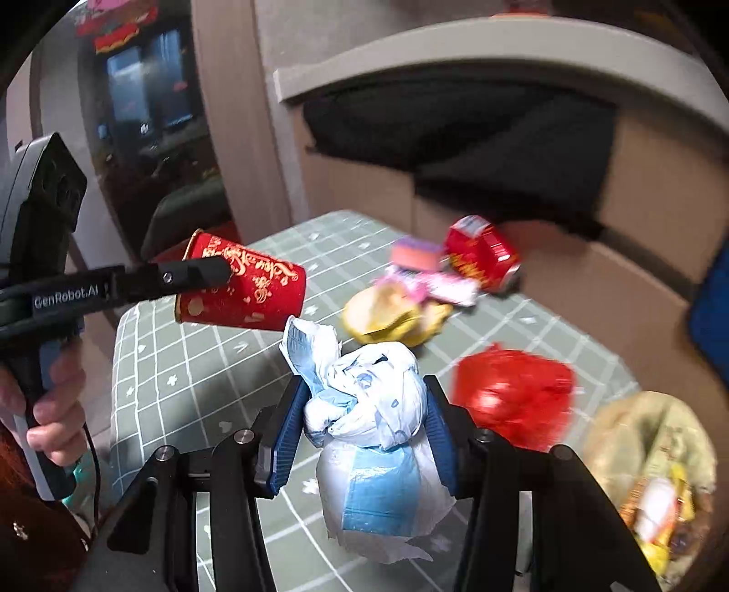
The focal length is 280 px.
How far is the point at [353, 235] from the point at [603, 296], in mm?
408 millimeters
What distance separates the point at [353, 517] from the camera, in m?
0.078 meters
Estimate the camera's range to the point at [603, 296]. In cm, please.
23.1 centimeters
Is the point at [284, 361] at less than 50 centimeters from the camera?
Yes
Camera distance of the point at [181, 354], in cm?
30.1 centimeters
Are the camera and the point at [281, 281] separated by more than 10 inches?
No
